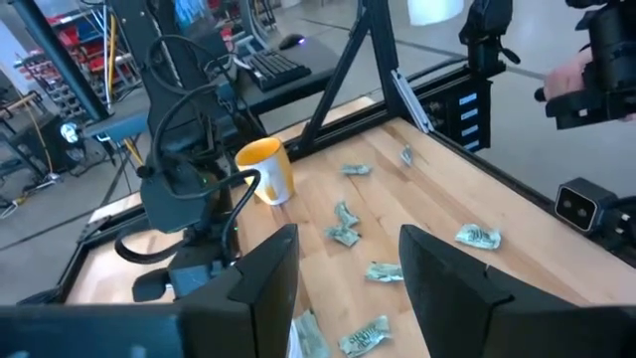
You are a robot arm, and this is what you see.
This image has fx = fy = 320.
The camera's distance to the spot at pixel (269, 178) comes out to 54.6 centimetres.
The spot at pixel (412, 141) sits 62.6 centimetres from the camera.
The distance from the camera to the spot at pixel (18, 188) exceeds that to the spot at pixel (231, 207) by 307.8 centimetres.
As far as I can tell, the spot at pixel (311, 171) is 64.8 centimetres from the camera.
